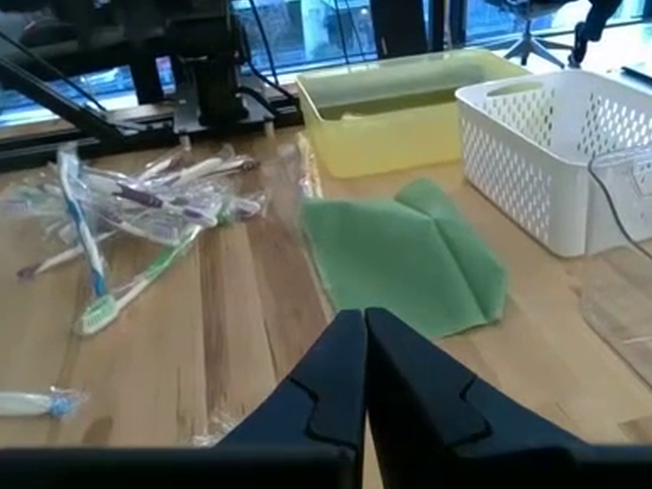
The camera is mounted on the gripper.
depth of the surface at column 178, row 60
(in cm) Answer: About 65.0 centimetres
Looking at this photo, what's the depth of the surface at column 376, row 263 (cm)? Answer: About 42.7 centimetres
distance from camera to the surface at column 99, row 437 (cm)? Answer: About 32.0 centimetres
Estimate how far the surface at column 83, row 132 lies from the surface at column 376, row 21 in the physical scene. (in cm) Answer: About 278.6 centimetres
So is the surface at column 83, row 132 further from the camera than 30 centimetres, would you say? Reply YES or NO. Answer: YES
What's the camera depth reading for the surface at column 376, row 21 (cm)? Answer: About 313.1 centimetres
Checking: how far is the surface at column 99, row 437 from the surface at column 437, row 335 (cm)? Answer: About 21.9 centimetres
